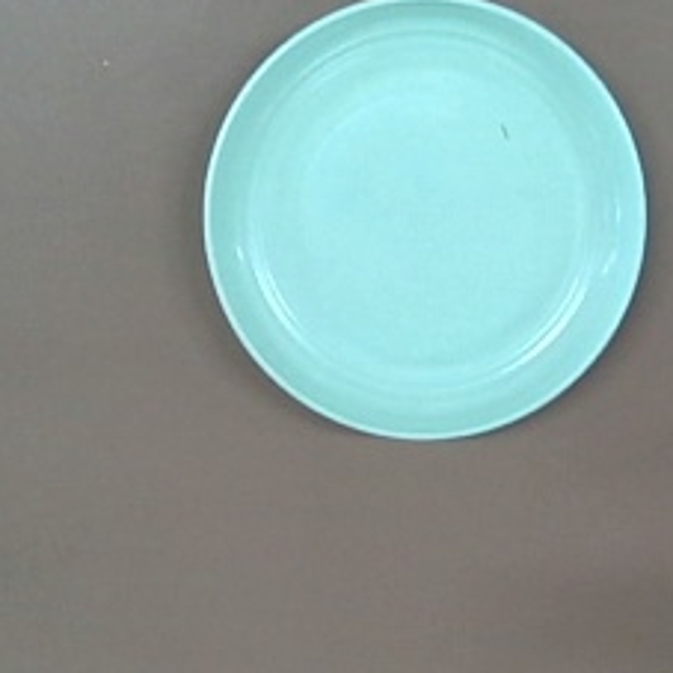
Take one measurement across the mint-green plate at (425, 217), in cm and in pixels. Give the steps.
Real size ~ 20.0 cm
Edge pixels: (203, 217), (647, 217)
Size in pixels = 647 - 203 = 444 px
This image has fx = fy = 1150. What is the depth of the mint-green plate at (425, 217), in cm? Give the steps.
Distance from the camera = focal length * real size / size in pixels = 1150 * 20.0 / 444 = 51.8 cm
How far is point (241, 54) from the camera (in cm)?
52.2
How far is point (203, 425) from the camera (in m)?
0.562
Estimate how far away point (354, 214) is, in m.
0.535
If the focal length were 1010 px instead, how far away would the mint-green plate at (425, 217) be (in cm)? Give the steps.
Distance from the camera = focal length * real size / size in pixels = 1010 * 20.0 / 444 = 45.5 cm
